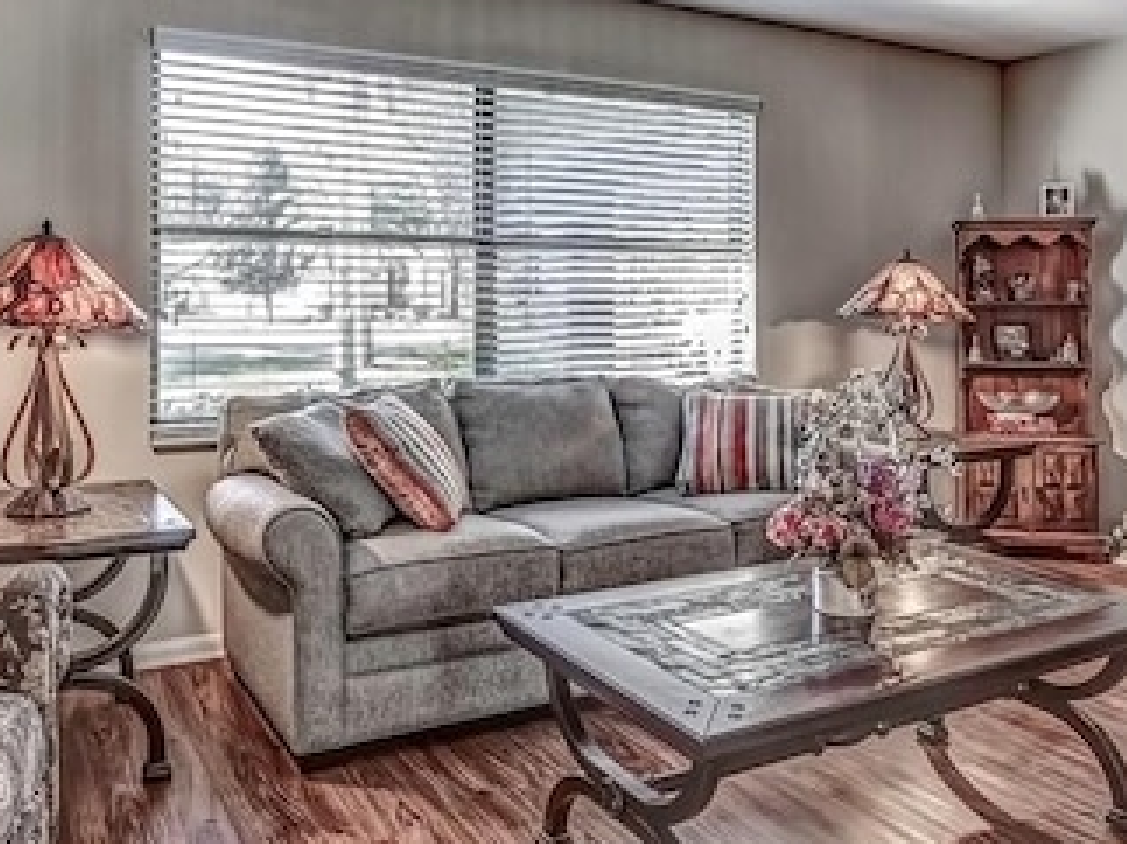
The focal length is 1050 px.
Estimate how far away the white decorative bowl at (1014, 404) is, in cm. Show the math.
Opposite edges: (978, 399), (1060, 399)
Actual size ≈ 39.0 cm
Size in the image = 1060 - 978 = 82 px
Depth = focal length · actual size / size in the image = 1050 · 39.0 / 82 = 499.4 cm
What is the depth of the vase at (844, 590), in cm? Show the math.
Opposite edges: (811, 592), (877, 592)
Actual size ≈ 14.3 cm
Size in the image = 877 - 811 = 66 px
Depth = focal length · actual size / size in the image = 1050 · 14.3 / 66 = 227.5 cm
